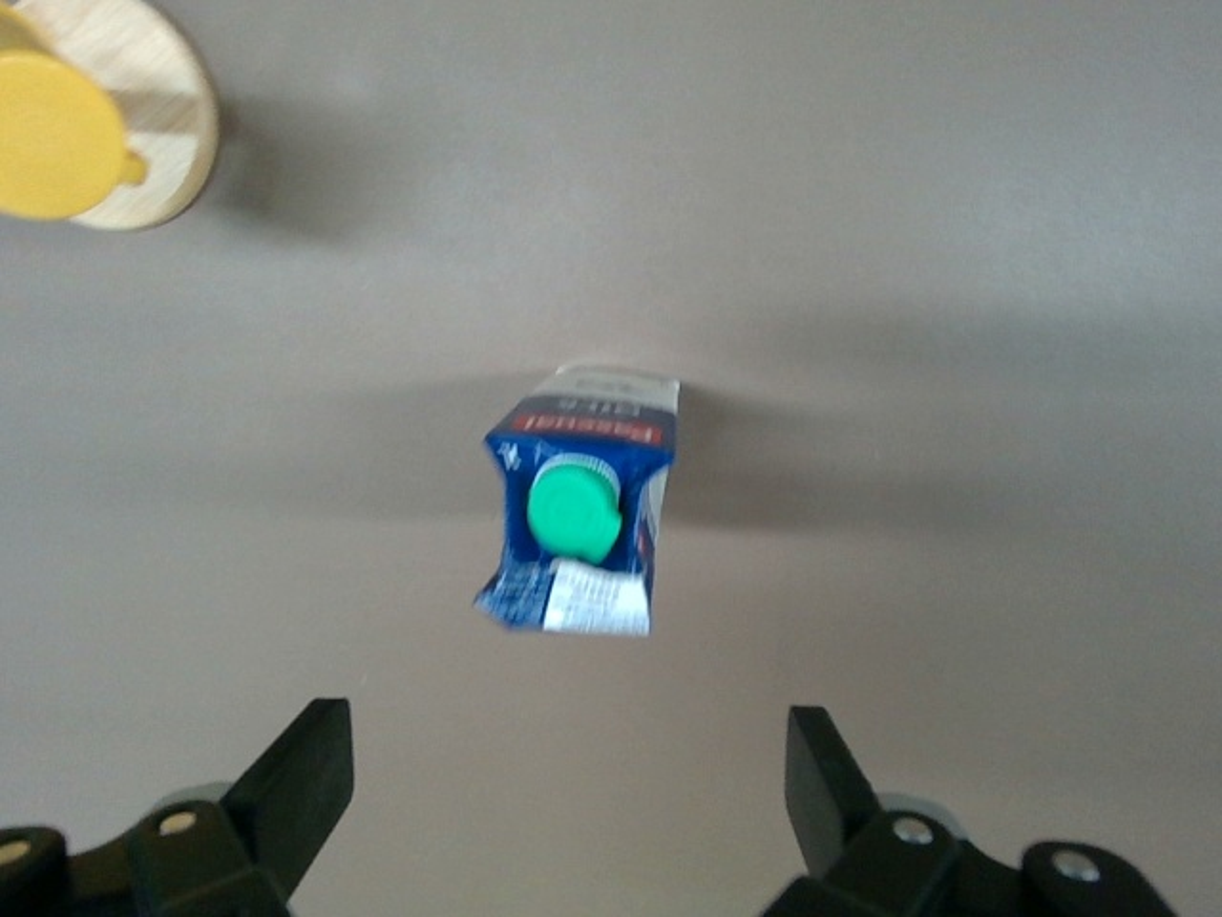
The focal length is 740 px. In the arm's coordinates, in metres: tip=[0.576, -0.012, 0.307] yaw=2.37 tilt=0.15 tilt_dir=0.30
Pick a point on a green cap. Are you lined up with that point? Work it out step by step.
Green cap: pixel (575, 520)
Spot straight below the gripper: (610, 572)
Gap right in the picture ≈ -0.011 m
Gap up in the picture ≈ 0.021 m
Picture right, in the arm's axes = (cos(yaw), sin(yaw)) = (cos(2.37), sin(2.37)) = (-0.717, 0.697)
Picture up, in the arm's axes = (-sin(yaw), cos(yaw)) = (-0.697, -0.717)
Move = gap right · picture right + gap up · picture up = -0.011 · (-0.717, 0.697) + 0.021 · (-0.697, -0.717) = (-0.007, -0.023) m
Goal = tip + move = (0.576, -0.012) + (-0.007, -0.023) = (0.569, -0.035) m
Distance to move = √((-0.007)² + (-0.023)²) = 0.024 m
Lined up (within 0.02 m)? 0.024 ≥ 0.02, so no
